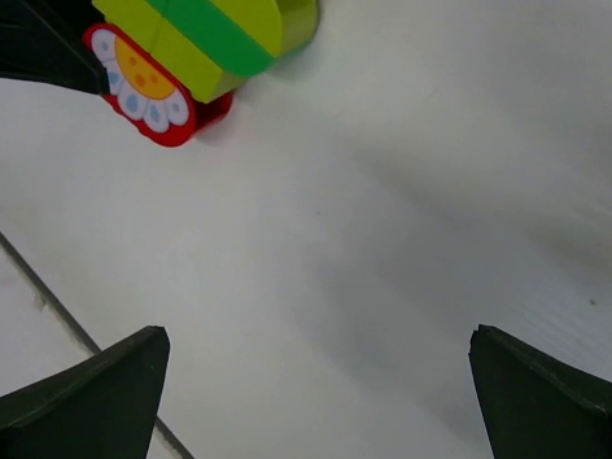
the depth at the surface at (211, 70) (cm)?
21.4 centimetres, roughly.

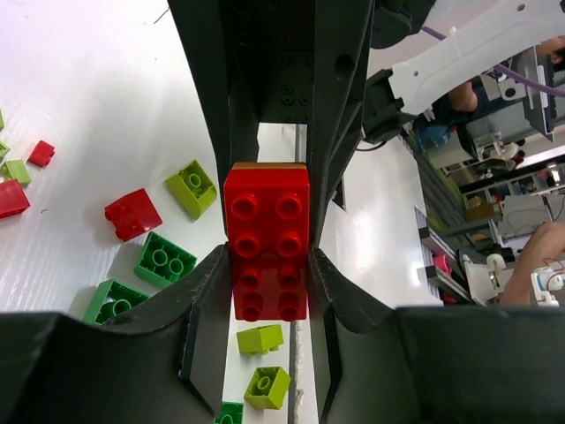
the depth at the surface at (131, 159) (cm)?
30.2 centimetres, roughly.

